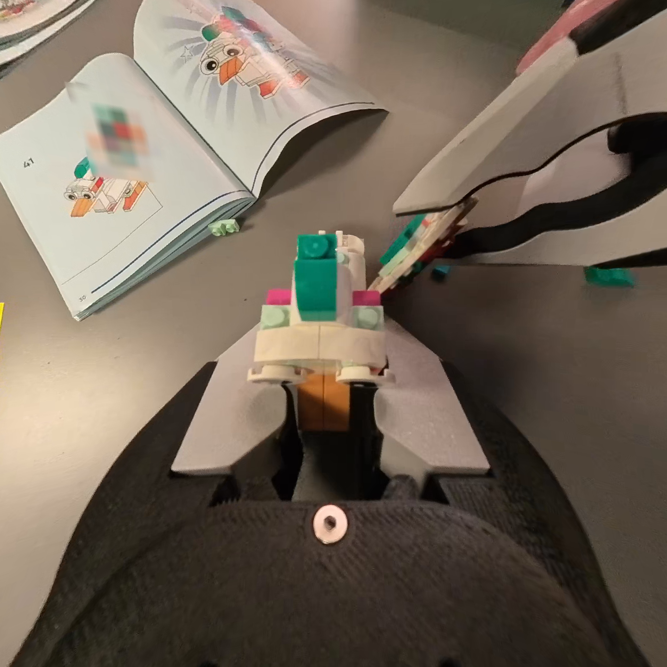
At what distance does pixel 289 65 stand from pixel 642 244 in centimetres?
21.4

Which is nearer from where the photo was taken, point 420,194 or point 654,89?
point 654,89

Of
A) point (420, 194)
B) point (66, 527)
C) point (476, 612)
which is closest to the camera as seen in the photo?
point (476, 612)

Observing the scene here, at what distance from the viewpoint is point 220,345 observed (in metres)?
0.155

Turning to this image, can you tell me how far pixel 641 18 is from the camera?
0.197ft

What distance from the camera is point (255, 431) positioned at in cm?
7.1

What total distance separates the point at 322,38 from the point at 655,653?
0.396m

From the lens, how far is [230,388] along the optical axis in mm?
84

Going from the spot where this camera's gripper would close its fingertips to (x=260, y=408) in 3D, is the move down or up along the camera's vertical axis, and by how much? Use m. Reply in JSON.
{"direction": "down", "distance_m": 0.036}

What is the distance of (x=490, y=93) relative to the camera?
0.194m

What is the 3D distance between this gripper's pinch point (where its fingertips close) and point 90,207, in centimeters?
17.1

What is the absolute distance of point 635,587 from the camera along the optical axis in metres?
0.117

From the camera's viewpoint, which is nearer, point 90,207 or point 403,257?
point 403,257

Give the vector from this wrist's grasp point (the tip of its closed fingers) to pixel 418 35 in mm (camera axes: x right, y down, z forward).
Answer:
(65, -212, 61)

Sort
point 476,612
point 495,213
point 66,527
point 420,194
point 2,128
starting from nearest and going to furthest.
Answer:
point 476,612, point 420,194, point 66,527, point 495,213, point 2,128

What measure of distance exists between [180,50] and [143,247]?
0.142 m

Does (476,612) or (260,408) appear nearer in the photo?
(476,612)

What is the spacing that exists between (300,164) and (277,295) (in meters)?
0.150

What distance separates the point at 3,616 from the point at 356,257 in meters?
0.224

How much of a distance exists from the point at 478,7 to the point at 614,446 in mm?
319

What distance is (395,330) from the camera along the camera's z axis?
0.111m

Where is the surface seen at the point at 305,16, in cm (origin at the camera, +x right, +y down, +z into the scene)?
(-2.2, -25.6, 22.6)

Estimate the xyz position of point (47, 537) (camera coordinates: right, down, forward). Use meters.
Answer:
(-0.137, 0.097, 0.133)

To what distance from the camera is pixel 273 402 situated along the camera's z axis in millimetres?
79

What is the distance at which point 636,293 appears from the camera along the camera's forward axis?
0.151 m

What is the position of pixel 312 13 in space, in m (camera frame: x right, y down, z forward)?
(-0.017, -0.260, 0.227)

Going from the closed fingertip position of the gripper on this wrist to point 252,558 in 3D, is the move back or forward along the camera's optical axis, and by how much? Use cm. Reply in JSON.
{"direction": "back", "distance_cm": 10.6}
